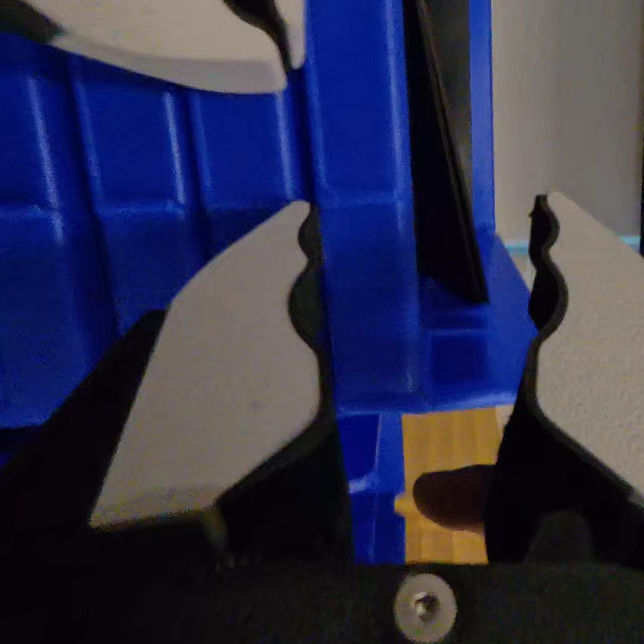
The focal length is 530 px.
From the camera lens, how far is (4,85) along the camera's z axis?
0.14 m

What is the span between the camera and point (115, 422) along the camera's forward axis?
0.271 feet

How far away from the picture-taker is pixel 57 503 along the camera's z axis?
0.07 meters

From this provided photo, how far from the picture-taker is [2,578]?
6.9 cm

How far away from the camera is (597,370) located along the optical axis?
74mm

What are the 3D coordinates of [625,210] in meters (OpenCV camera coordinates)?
(0.431, -0.158, 0.655)

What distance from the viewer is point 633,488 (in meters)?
0.06

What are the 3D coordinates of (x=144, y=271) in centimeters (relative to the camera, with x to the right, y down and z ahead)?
(-4.4, -1.6, 15.5)

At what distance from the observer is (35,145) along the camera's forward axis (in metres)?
0.15

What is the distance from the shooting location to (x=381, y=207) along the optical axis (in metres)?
0.14

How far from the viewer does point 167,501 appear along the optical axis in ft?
0.24

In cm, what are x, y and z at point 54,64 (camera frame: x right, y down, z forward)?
(-6.4, -6.7, 14.2)
